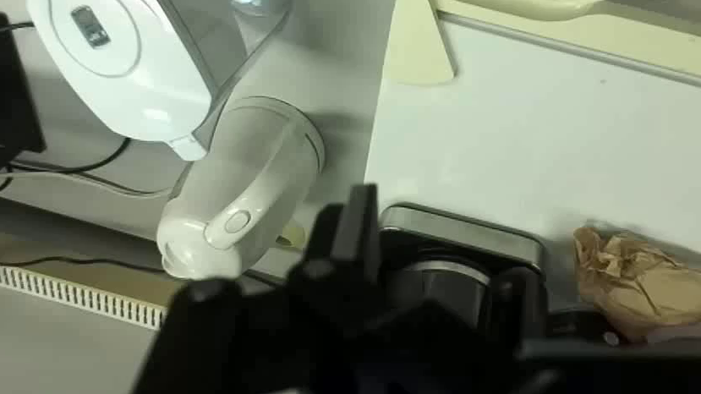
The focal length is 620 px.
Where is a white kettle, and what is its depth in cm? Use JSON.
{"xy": [241, 188], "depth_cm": 72.0}
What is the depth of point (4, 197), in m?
1.138
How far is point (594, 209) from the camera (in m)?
0.671
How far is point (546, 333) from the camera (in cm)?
57.4
